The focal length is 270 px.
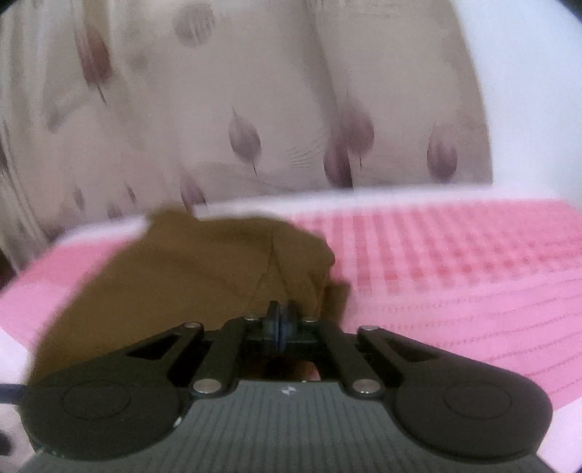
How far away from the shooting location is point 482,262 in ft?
0.698

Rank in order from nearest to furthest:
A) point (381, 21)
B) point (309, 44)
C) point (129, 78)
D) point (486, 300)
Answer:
point (486, 300), point (381, 21), point (309, 44), point (129, 78)

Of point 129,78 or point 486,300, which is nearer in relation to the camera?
point 486,300

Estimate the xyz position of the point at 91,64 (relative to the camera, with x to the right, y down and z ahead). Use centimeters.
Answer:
(-34.6, -31.7, 30.4)

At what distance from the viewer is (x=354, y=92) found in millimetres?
311

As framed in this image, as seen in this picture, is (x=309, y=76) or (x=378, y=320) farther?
(x=309, y=76)

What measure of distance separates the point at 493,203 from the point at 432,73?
20.4 cm

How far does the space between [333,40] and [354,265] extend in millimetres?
284

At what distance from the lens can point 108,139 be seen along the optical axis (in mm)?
450

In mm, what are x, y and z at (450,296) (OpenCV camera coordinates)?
(135, 44, 191)

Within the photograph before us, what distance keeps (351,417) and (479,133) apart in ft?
1.489

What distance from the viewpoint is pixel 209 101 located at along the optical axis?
38.8 cm

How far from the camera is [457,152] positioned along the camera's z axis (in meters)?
0.352

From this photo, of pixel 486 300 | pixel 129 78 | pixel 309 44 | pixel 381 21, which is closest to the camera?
pixel 486 300

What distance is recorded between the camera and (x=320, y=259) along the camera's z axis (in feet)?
0.596

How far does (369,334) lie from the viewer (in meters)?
0.083

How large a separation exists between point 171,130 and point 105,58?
0.208 m

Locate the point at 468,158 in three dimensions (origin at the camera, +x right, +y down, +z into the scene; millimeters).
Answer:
(294, -137, 351)

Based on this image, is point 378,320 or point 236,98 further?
point 236,98

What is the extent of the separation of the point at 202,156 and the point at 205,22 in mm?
242

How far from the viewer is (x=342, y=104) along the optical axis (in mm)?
330

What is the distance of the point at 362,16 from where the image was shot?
255 millimetres

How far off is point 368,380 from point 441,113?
0.407 metres
